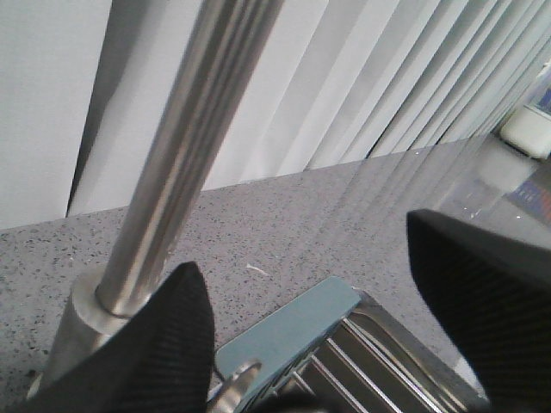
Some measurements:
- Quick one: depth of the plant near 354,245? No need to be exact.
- plant not found
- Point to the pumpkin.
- no pumpkin in view
- In this photo, does the point at 328,106 lie less than 300 mm from the point the shot was taken from?
- no
